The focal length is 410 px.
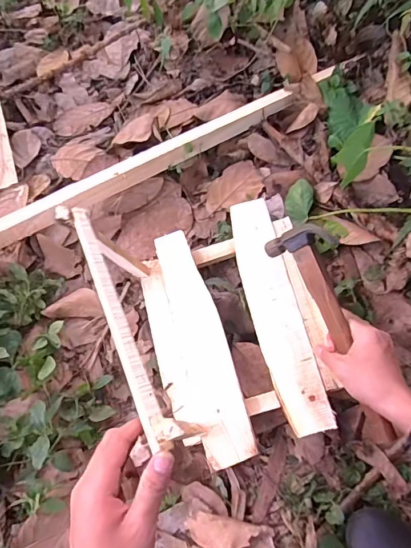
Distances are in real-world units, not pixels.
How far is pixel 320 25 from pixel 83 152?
1.741 feet

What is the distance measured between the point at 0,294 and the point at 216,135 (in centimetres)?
43.8

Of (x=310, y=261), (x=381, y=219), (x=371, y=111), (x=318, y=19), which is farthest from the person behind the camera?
(x=318, y=19)

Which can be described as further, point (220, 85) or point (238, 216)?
point (220, 85)

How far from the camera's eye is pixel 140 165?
2.264 feet

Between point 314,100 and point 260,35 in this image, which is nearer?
point 314,100

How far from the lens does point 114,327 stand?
38.0cm

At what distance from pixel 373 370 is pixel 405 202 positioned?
0.323m

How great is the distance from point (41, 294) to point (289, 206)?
431mm

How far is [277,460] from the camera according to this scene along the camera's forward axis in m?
0.570

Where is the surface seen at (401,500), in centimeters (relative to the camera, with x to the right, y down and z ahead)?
(24.7, 28.6, 52.7)

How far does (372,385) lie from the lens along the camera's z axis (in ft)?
1.497

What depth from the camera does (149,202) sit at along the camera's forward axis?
0.735m

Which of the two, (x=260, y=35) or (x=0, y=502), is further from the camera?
(x=260, y=35)

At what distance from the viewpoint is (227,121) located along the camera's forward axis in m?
0.737

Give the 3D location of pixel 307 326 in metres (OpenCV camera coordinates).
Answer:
(0.145, 0.074, 0.585)

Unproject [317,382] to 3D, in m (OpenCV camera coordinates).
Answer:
(0.151, 0.145, 0.559)

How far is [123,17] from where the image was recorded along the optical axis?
0.933 m

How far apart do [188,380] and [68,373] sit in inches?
7.54

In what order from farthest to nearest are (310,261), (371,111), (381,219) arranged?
(371,111) → (381,219) → (310,261)

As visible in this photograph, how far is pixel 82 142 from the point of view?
0.794 meters

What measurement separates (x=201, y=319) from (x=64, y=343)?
0.224 meters

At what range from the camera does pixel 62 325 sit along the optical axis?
64.5 centimetres
